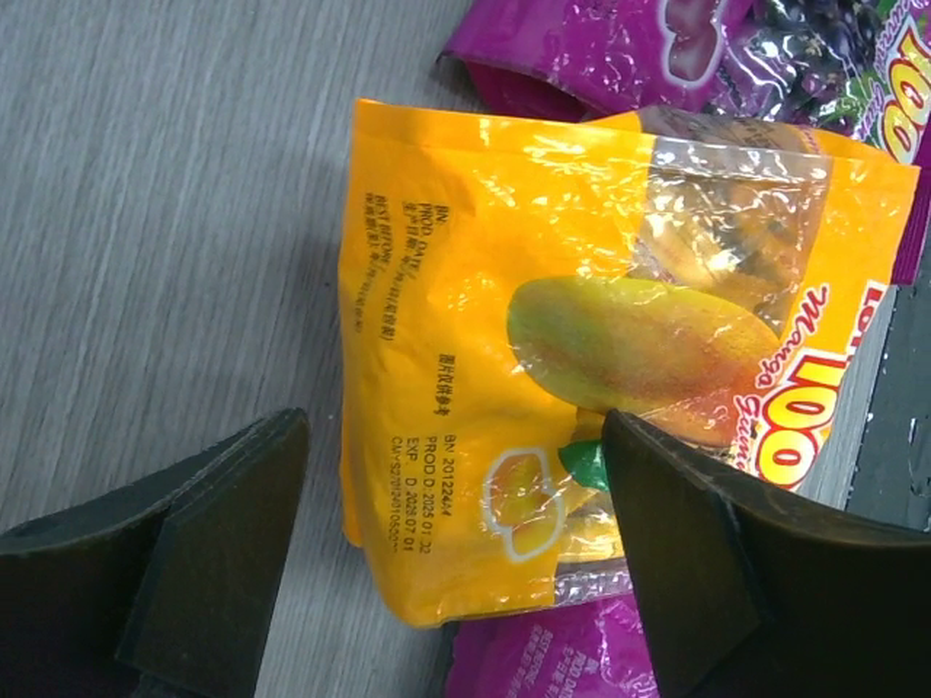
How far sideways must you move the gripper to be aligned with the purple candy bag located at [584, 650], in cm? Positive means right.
+3.7
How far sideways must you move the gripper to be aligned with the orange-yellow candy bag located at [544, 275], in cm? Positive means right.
+2.0
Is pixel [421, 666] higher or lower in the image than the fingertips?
lower
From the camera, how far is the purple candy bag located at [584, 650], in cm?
16.4
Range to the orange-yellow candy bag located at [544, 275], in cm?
11.9
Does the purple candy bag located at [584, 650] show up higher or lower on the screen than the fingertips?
lower
